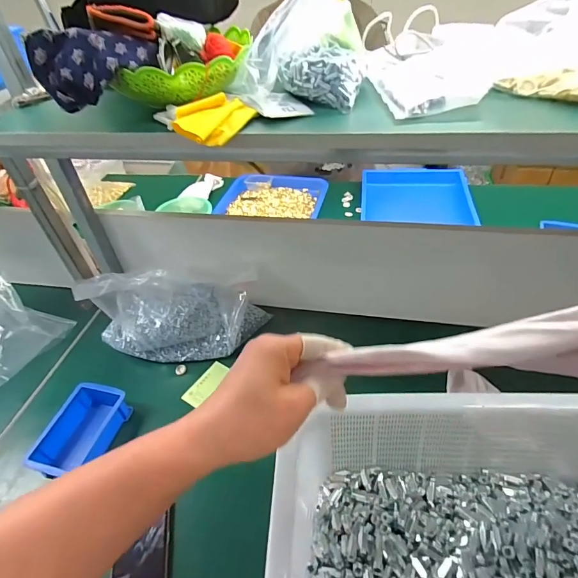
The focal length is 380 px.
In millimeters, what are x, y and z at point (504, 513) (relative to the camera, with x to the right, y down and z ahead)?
(264, 274, 463)

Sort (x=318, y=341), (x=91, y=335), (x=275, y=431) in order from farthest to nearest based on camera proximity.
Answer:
(x=91, y=335) > (x=318, y=341) > (x=275, y=431)

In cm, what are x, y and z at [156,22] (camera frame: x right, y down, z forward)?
(-15.4, -31.1, 44.2)

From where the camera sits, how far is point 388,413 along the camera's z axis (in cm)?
48.6

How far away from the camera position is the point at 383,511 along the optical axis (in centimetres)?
46.4

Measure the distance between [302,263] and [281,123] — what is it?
0.420m

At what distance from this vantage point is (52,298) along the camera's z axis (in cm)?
100.6

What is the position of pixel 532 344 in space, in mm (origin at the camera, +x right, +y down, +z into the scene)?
(170, 39, 264)

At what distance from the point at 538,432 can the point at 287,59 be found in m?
0.589

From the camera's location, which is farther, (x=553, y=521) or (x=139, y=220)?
(x=139, y=220)

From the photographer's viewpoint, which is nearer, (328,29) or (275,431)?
(275,431)

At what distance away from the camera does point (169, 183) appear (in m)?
1.440

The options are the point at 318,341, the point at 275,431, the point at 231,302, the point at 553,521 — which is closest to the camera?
the point at 275,431

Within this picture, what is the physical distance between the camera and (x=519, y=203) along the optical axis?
1.124m

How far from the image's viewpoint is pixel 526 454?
522 mm

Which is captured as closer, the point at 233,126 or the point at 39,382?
the point at 233,126

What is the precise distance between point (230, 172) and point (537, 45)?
203.8 centimetres

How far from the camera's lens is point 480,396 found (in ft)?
1.735

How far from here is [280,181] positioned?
1.205 m

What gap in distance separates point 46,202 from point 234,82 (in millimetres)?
491

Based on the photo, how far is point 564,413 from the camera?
0.501 meters

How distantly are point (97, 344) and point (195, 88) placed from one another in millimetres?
590

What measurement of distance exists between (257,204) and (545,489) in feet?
2.954
